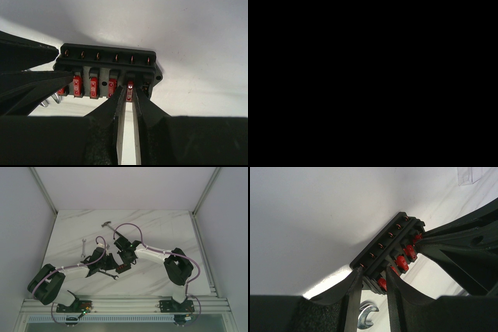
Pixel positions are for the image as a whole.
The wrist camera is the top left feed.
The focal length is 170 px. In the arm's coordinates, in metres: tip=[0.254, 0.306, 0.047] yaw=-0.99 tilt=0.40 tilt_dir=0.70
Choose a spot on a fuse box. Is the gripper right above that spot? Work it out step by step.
Fuse box: at (108, 66)
Going straight down, the gripper lands at: (126, 88)
Offset right in the picture ≈ -0.016 m
Offset up in the picture ≈ 0.018 m
Picture right, in the arm's axes = (cos(yaw), sin(yaw)) = (cos(-0.99), sin(-0.99)) = (0.549, -0.836)
Picture up, in the arm's axes = (-sin(yaw), cos(yaw)) = (0.836, 0.549)
Move = offset right · picture right + offset up · picture up = -0.016 · (0.549, -0.836) + 0.018 · (0.836, 0.549) = (0.006, 0.023) m
Goal = tip + move = (0.254, 0.306) + (0.006, 0.023) = (0.260, 0.329) m
Distance to move = √(0.006² + 0.023²) = 0.024 m
Lined up (within 0.02 m)? 0.024 ≥ 0.02, so no
